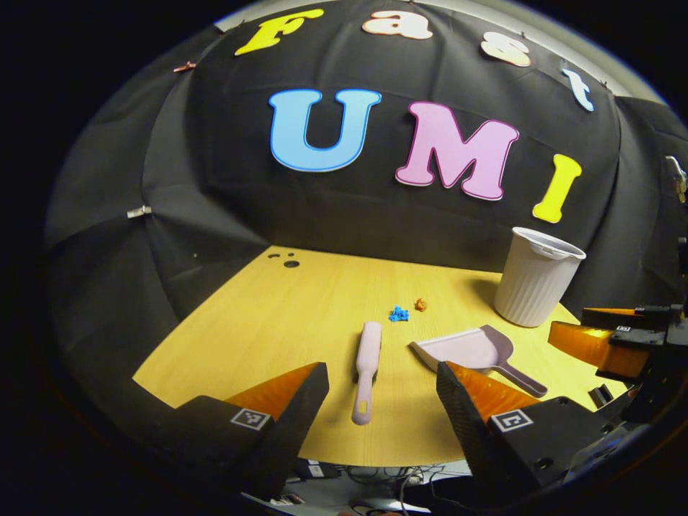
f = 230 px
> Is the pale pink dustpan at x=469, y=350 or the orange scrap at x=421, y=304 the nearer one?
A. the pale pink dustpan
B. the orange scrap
A.
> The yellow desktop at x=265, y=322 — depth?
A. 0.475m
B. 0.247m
A.
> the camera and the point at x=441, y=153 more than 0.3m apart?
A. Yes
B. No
A.
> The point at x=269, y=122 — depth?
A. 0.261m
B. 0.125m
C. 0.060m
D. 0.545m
D.
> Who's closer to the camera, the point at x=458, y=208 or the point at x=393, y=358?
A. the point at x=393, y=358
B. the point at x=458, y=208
A.
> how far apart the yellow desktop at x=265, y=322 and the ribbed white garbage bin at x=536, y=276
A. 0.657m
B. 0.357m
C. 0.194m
A.
